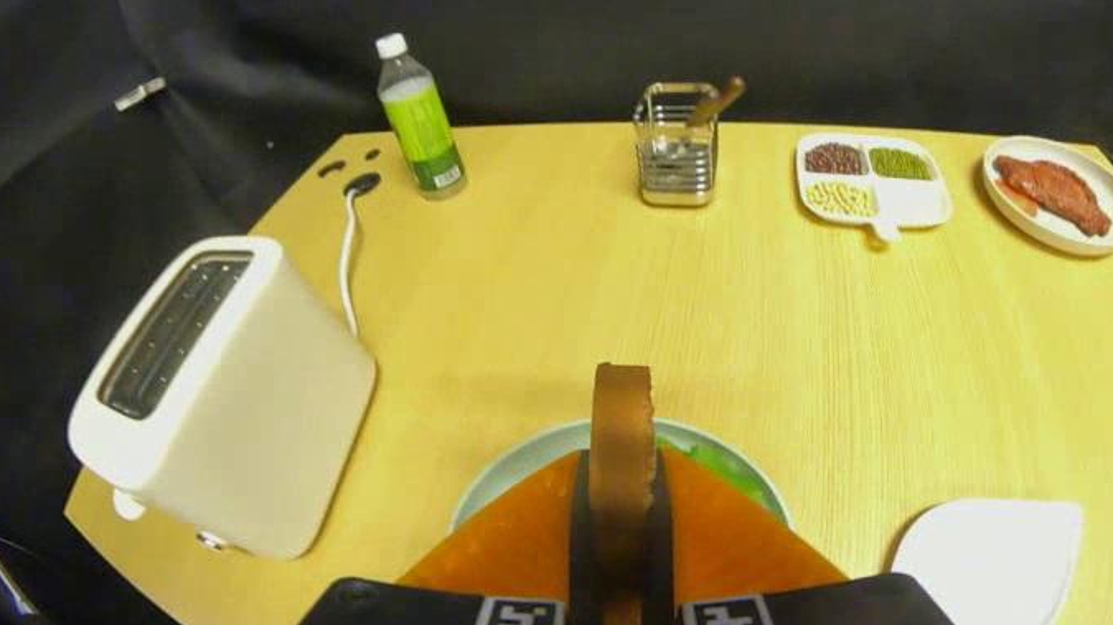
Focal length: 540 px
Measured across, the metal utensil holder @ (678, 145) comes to 7.6 centimetres.
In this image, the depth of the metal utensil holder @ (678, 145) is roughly 48.6 centimetres.
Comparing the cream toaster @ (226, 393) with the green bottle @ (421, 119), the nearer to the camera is the cream toaster.
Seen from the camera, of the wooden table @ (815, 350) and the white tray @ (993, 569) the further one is the wooden table.
